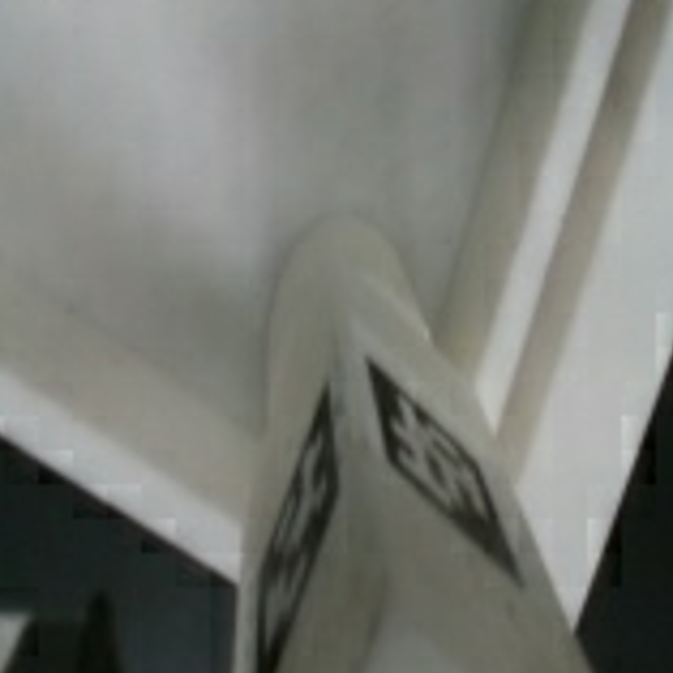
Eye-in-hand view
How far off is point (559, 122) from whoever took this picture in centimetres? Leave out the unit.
12.0
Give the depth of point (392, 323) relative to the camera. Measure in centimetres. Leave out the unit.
11.5
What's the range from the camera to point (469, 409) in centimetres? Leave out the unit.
11.2
